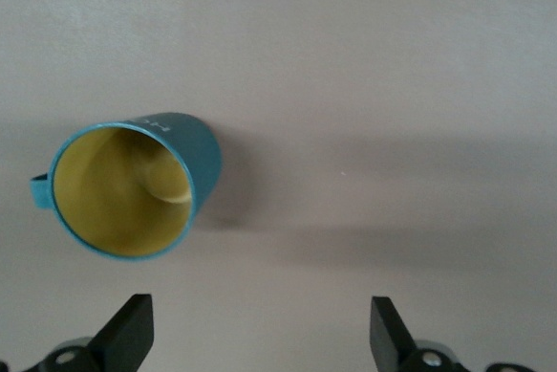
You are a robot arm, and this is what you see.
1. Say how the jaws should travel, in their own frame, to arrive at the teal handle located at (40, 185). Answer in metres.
Move the gripper 0.145 metres to the left, 0.042 metres up and 0.073 metres forward.
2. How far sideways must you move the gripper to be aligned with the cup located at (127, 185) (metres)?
0.114 metres to the left or so.
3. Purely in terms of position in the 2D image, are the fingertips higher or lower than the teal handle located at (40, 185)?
The fingertips are lower in the 2D image.
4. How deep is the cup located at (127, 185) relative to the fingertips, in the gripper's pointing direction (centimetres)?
About 12.7 centimetres.
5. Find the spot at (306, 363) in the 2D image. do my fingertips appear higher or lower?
The fingertips are higher in the 2D image.
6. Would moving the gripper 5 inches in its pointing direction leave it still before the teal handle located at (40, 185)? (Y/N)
N
